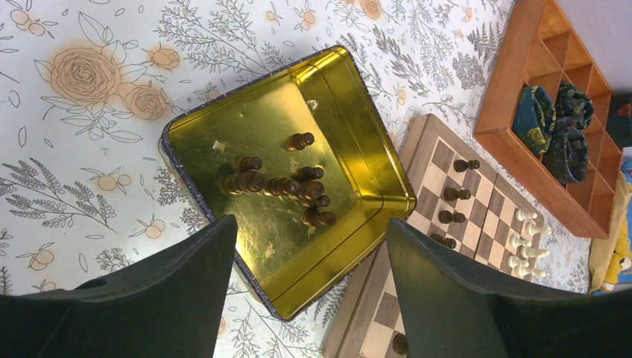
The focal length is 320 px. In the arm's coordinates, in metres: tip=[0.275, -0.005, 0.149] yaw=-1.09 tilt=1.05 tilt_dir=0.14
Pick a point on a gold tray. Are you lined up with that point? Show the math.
Gold tray: pixel (295, 257)
Going straight down, the gripper lands at: (231, 216)
Gap right in the picture ≈ 0.059 m
Gap up in the picture ≈ -0.039 m
Picture right, in the arm's axes = (cos(yaw), sin(yaw)) = (cos(-1.09), sin(-1.09)) = (0.462, -0.887)
Picture up, in the arm's axes = (-sin(yaw), cos(yaw)) = (0.887, 0.462)
Move = gap right · picture right + gap up · picture up = 0.059 · (0.462, -0.887) + (-0.039) · (0.887, 0.462) = (-0.007, -0.070) m
Goal = tip + move = (0.275, -0.005) + (-0.007, -0.070) = (0.268, -0.075) m
Distance to move = √((-0.007)² + (-0.070)²) = 0.070 m
Lined up (within 0.02 m)? 0.070 ≥ 0.02, so no
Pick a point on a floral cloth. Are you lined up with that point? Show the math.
Floral cloth: pixel (533, 119)
Going straight down, the gripper lands at: (231, 216)
Gap right in the picture ≈ 0.357 m
Gap up in the picture ≈ 0.117 m
Picture right, in the arm's axes = (cos(yaw), sin(yaw)) = (cos(-1.09), sin(-1.09)) = (0.462, -0.887)
Picture up, in the arm's axes = (-sin(yaw), cos(yaw)) = (0.887, 0.462)
Move = gap right · picture right + gap up · picture up = 0.357 · (0.462, -0.887) + 0.117 · (0.887, 0.462) = (0.269, -0.263) m
Goal = tip + move = (0.275, -0.005) + (0.269, -0.263) = (0.544, -0.268) m
Distance to move = √(0.269² + (-0.263)²) = 0.376 m
Lined up (within 0.02 m)? 0.376 ≥ 0.02, so no
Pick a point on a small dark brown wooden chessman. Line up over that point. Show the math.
Small dark brown wooden chessman: pixel (472, 164)
Going straight down, the gripper lands at: (231, 216)
Gap right in the picture ≈ 0.262 m
Gap up in the picture ≈ 0.056 m
Picture right, in the arm's axes = (cos(yaw), sin(yaw)) = (cos(-1.09), sin(-1.09)) = (0.462, -0.887)
Picture up, in the arm's axes = (-sin(yaw), cos(yaw)) = (0.887, 0.462)
Move = gap right · picture right + gap up · picture up = 0.262 · (0.462, -0.887) + 0.056 · (0.887, 0.462) = (0.171, -0.207) m
Goal = tip + move = (0.275, -0.005) + (0.171, -0.207) = (0.446, -0.212) m
Distance to move = √(0.171² + (-0.207)²) = 0.268 m
Lined up before moving (within 0.02 m)? 0.268 ≥ 0.02, so no
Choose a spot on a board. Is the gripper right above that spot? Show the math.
Board: pixel (433, 147)
Going straight down, the gripper lands at: (231, 216)
Gap right in the picture ≈ 0.223 m
Gap up in the picture ≈ 0.077 m
Picture right, in the arm's axes = (cos(yaw), sin(yaw)) = (cos(-1.09), sin(-1.09)) = (0.462, -0.887)
Picture up, in the arm's axes = (-sin(yaw), cos(yaw)) = (0.887, 0.462)
Move = gap right · picture right + gap up · picture up = 0.223 · (0.462, -0.887) + 0.077 · (0.887, 0.462) = (0.171, -0.162) m
Goal = tip + move = (0.275, -0.005) + (0.171, -0.162) = (0.446, -0.167) m
Distance to move = √(0.171² + (-0.162)²) = 0.236 m
Lined up (within 0.02 m)? 0.236 ≥ 0.02, so no
